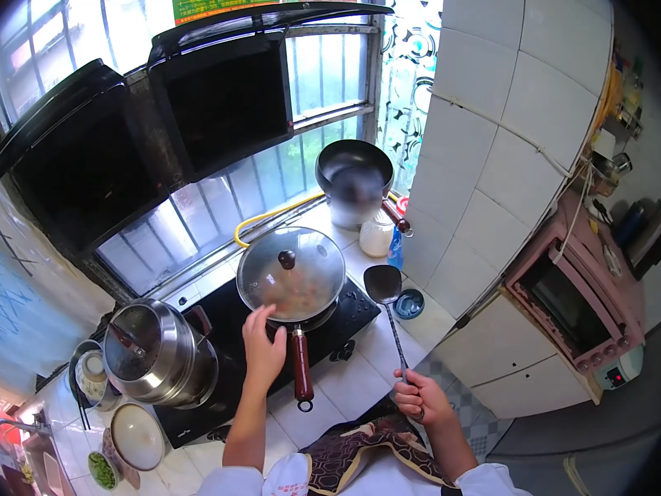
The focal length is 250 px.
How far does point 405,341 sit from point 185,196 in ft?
21.576

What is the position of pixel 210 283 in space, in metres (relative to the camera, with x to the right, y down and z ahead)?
(-0.406, 0.120, 0.791)

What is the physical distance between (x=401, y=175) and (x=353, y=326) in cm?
63.8

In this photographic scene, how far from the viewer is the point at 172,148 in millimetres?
498

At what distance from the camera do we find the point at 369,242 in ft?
2.670

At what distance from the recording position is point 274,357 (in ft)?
1.236

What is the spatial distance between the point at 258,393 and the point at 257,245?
0.368 m

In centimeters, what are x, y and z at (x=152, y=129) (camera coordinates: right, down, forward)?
(-40.6, -27.9, 43.1)

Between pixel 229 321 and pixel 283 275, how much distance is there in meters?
0.298

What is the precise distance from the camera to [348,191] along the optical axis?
86.3 centimetres

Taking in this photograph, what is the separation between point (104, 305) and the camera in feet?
1.863

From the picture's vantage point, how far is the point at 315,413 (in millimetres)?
540

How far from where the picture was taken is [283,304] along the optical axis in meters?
0.617

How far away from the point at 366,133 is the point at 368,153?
15.5 centimetres

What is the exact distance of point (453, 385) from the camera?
3.596 ft

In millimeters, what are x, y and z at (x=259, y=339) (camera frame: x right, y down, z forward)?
(-114, 149, 381)

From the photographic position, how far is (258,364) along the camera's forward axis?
1.186ft

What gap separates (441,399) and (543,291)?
19.39 inches
